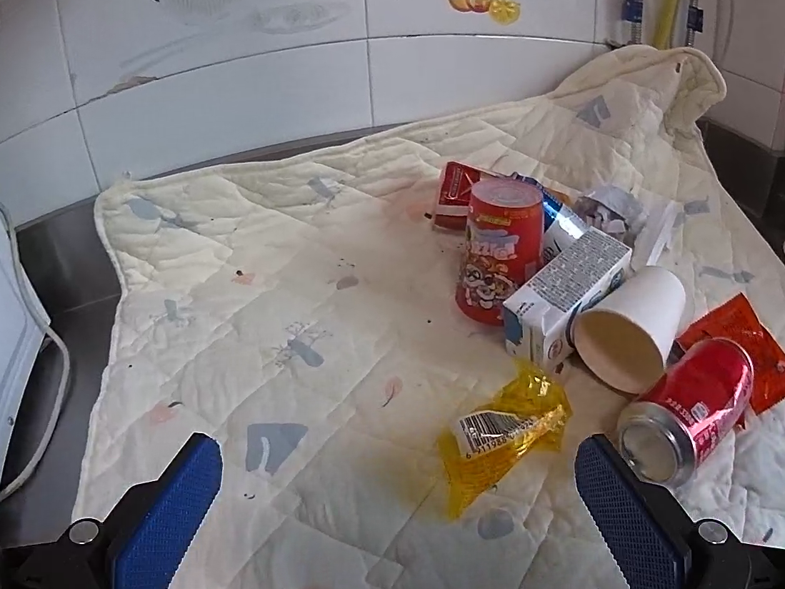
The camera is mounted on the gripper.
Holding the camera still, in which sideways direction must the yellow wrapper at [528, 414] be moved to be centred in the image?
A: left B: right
A
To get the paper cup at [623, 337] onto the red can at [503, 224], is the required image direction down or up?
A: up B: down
A
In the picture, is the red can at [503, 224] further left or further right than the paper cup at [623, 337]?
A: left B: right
A
